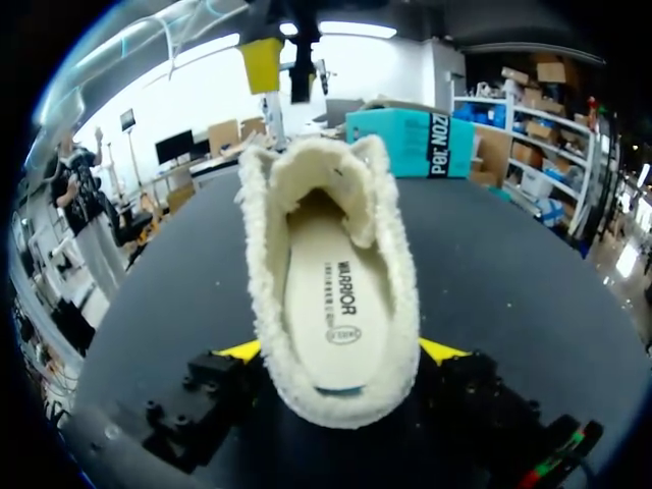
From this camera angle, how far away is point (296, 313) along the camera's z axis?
0.363 feet

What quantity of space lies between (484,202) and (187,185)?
334.3 cm

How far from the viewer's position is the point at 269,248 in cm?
9.9

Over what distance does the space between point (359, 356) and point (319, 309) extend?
36 mm

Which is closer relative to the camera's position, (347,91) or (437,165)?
(437,165)

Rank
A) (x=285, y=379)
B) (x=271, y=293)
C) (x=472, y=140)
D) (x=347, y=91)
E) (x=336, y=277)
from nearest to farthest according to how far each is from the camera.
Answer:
1. (x=285, y=379)
2. (x=271, y=293)
3. (x=336, y=277)
4. (x=472, y=140)
5. (x=347, y=91)

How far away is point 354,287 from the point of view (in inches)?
4.95

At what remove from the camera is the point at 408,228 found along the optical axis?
0.233 m

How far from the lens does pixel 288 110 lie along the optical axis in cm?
233.5

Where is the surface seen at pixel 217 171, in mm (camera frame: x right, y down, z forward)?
(-774, -561, 1098)

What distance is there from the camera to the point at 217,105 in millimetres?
2058

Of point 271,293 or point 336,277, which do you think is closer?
point 271,293

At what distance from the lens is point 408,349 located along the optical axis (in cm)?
7.1

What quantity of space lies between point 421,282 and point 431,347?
0.275 ft

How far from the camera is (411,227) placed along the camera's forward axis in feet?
0.775

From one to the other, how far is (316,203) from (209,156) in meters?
2.775

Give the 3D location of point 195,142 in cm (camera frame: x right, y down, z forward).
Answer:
(-210.9, -172.3, 220.3)

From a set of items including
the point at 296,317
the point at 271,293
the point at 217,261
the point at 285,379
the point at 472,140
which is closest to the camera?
the point at 285,379

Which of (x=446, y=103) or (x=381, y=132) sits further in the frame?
(x=446, y=103)

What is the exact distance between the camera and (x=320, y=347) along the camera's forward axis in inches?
3.68

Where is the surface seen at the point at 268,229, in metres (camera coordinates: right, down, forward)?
(-0.036, -0.015, 0.101)

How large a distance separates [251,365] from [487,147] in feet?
7.934

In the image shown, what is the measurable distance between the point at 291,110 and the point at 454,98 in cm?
254.8
